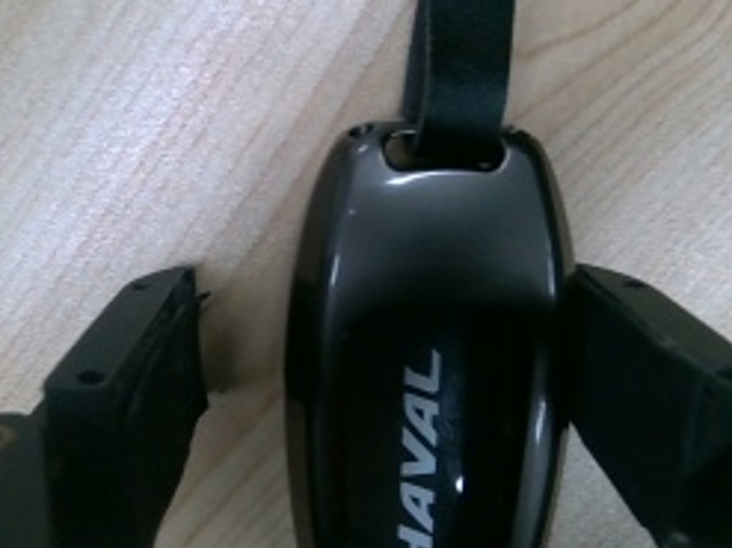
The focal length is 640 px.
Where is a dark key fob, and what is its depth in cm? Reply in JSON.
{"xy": [434, 259], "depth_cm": 7.6}
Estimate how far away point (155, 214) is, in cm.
10.0
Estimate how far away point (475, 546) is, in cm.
8.4
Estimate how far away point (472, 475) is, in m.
0.08
